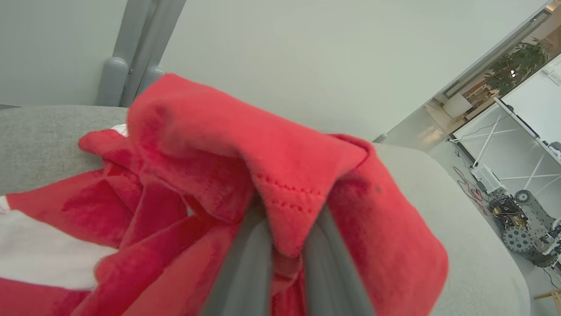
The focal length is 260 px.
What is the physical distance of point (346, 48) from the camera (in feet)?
2.059

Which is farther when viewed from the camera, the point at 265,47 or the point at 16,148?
the point at 265,47

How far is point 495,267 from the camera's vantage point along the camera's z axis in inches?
21.84

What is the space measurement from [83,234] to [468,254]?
1.991ft

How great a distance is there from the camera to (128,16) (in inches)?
15.74

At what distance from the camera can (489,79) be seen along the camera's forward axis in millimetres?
3606

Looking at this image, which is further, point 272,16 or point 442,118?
point 442,118

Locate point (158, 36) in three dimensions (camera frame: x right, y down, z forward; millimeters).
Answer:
(-216, -215, 445)

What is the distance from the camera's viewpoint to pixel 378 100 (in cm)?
88.2

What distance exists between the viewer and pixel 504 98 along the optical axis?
327.7 centimetres

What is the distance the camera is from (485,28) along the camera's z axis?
75.4 cm

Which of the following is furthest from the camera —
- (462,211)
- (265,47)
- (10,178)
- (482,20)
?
(482,20)

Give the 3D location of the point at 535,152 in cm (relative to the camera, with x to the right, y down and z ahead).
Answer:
(288.7, -6.1, 288.1)

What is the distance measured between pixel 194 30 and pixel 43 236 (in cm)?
41.9

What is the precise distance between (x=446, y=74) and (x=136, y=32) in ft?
3.138

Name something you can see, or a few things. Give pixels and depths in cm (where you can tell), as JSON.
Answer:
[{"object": "banded garment", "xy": [17, 246], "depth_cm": 14.1}, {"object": "plain red garment", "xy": [278, 166]}]

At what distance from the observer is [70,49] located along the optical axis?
406 mm

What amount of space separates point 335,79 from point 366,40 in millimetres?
126
